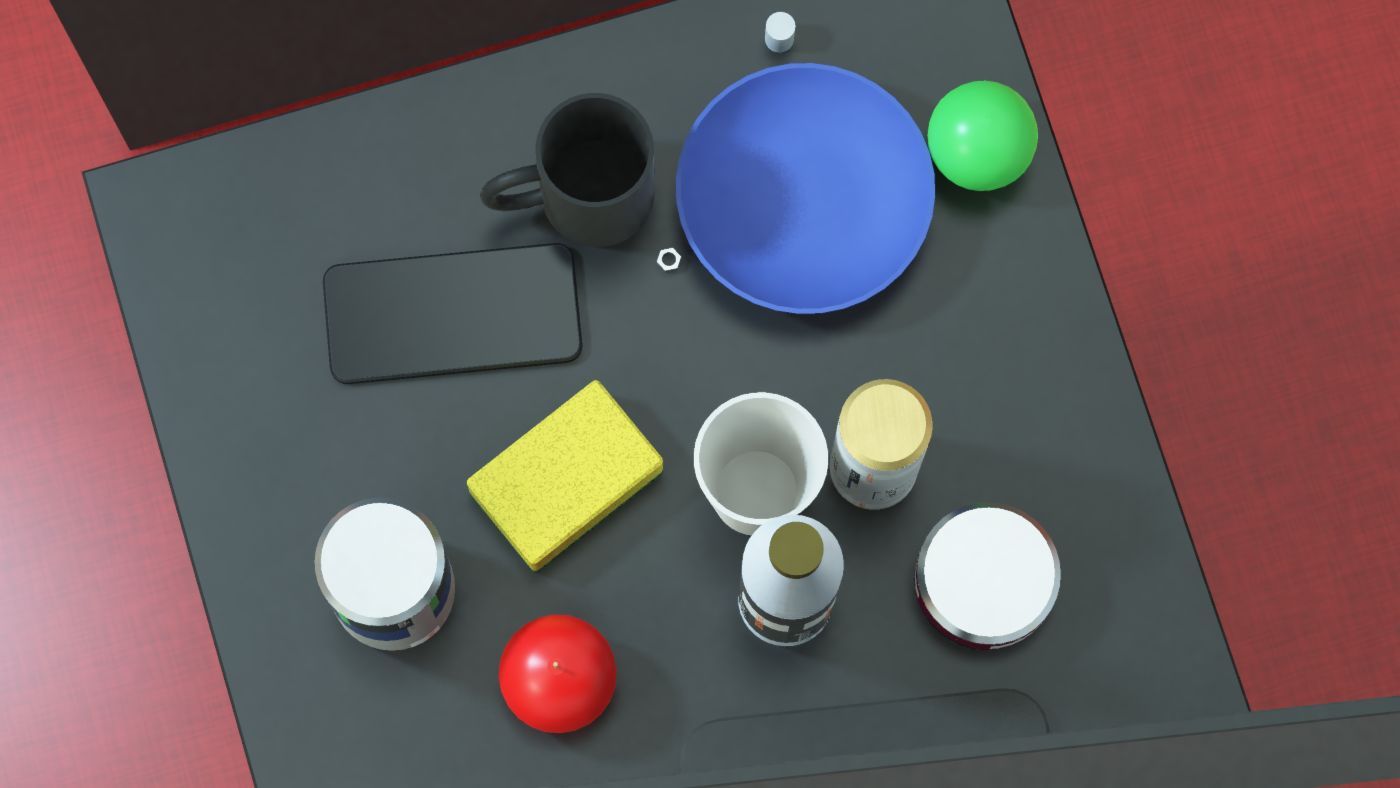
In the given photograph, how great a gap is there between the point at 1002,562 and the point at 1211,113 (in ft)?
2.798

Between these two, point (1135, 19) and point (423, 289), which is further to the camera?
point (1135, 19)

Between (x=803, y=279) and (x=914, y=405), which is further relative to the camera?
(x=803, y=279)

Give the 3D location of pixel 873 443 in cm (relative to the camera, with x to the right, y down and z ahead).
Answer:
(9.8, 2.8, 201.1)

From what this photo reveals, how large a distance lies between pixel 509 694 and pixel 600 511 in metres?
0.123

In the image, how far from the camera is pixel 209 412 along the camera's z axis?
2.149m

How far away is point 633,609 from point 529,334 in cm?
17.9

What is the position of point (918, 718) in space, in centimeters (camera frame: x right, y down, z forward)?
(12.9, 19.2, 210.3)

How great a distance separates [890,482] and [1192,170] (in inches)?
34.30

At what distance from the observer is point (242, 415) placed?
214.9 centimetres

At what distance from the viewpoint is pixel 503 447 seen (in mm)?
2146

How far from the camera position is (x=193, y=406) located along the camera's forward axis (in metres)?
2.149

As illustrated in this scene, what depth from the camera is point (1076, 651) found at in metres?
2.123

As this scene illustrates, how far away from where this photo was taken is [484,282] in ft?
7.082

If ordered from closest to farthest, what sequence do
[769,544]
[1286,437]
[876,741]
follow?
[769,544]
[876,741]
[1286,437]

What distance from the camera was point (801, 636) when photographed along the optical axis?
2.089 m

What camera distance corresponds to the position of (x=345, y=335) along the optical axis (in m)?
2.151
